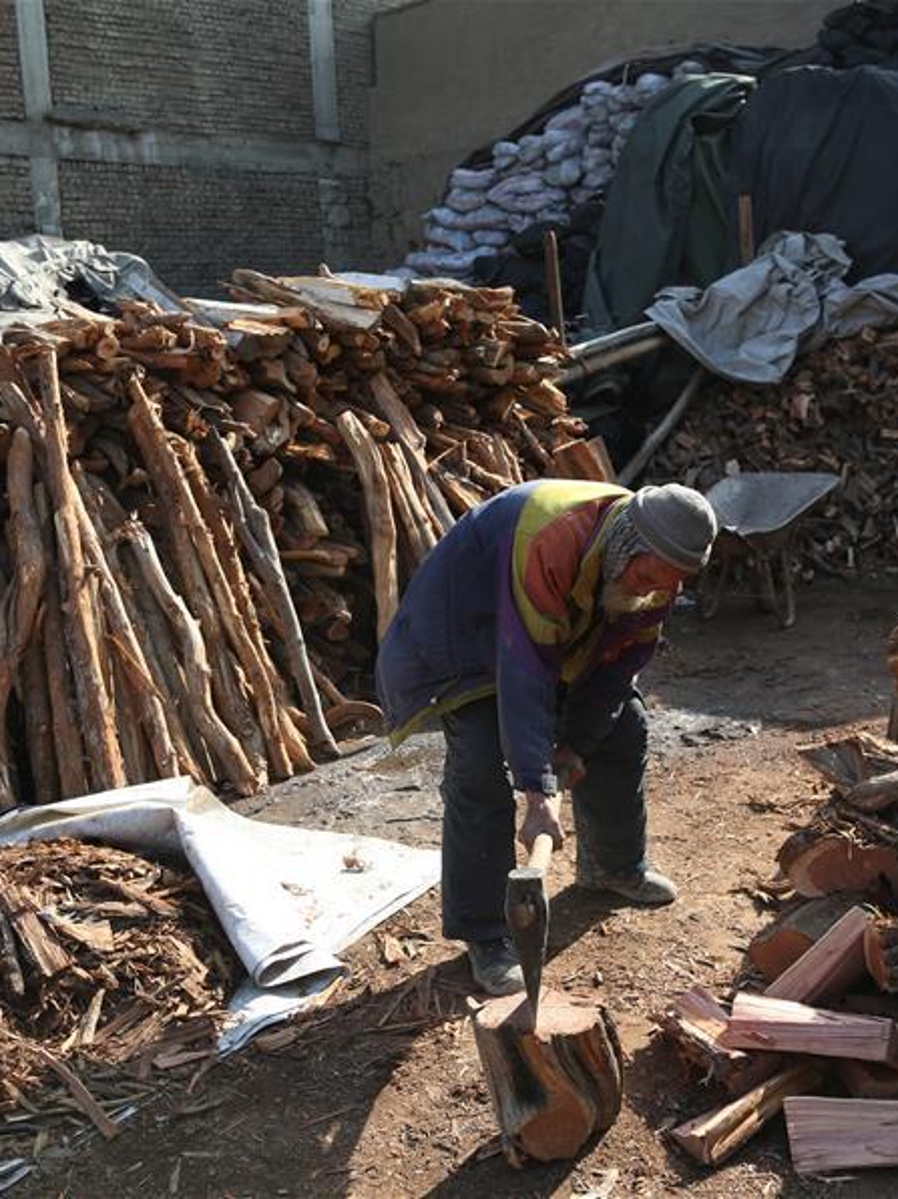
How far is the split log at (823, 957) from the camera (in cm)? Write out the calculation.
Edge pixels: (780, 999), (873, 911)
Actual size ≈ 33.9 cm
Size in the image = sqrt((873 - 780)^2 + (999 - 911)^2) = 128 px
Focal length ≈ 1260 px
Depth = focal length * actual size / size in the image = 1260 * 33.9 / 128 = 333.7 cm
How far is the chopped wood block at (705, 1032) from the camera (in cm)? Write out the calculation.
Edge pixels: (674, 998), (756, 1084)
Actual size ≈ 31.4 cm
Size in the image = sqrt((756 - 674)^2 + (1084 - 998)^2) = 119 px
Depth = focal length * actual size / size in the image = 1260 * 31.4 / 119 = 332.5 cm
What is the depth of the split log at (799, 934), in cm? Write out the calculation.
Edge pixels: (752, 974), (839, 897)
Actual size ≈ 33.5 cm
Size in the image = sqrt((839 - 752)^2 + (974 - 897)^2) = 116 px
Depth = focal length * actual size / size in the image = 1260 * 33.5 / 116 = 363.9 cm
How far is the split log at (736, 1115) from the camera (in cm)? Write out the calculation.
Edge pixels: (679, 1152), (822, 1074)
Actual size ≈ 40.0 cm
Size in the image = sqrt((822 - 679)^2 + (1152 - 1074)^2) = 163 px
Depth = focal length * actual size / size in the image = 1260 * 40.0 / 163 = 309.2 cm
